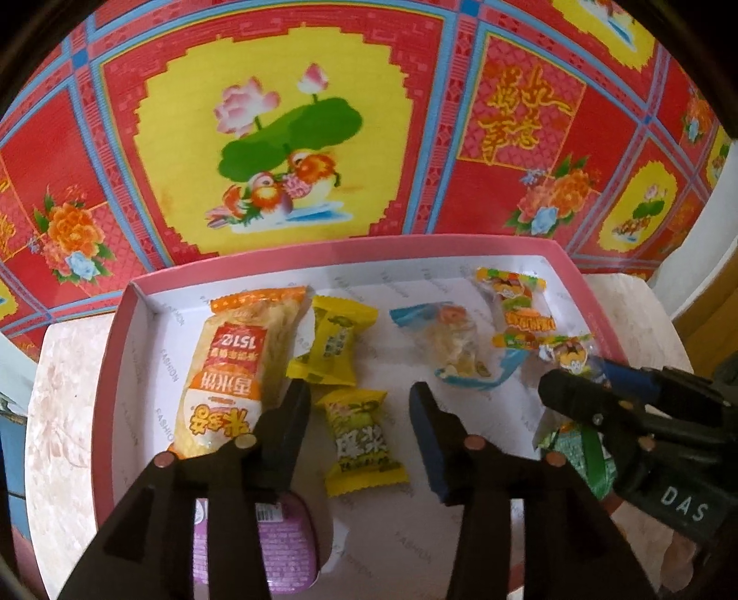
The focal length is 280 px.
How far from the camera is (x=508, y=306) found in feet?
0.458

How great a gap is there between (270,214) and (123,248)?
0.286 feet

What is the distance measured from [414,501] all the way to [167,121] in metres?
0.187

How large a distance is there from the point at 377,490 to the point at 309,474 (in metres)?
0.030

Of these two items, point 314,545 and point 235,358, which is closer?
point 314,545

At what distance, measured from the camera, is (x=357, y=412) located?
0.107 metres

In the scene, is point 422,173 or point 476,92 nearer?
point 476,92

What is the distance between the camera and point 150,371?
0.123m

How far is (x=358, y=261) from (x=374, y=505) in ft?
0.402

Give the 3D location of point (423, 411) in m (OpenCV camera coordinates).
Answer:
(0.023, 0.035, 0.094)

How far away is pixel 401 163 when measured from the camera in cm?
11.2

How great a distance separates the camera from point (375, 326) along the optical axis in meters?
0.150

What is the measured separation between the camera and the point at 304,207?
0.124 meters

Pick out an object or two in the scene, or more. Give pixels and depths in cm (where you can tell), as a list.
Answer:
- orange rice cracker pack [231,374]: 10.6 cm
- yellow packet [335,342]: 12.5 cm
- blue-edged clear packet [455,346]
- pink-rimmed white tray [351,247]: 14.6 cm
- yellow-green candy packet [362,439]: 10.1 cm
- purple packet [282,540]: 7.6 cm

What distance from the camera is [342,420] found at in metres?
0.105

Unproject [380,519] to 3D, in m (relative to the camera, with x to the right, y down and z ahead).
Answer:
(0.010, 0.087, 0.097)

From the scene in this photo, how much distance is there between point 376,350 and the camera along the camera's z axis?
142 millimetres

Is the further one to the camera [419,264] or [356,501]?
[419,264]
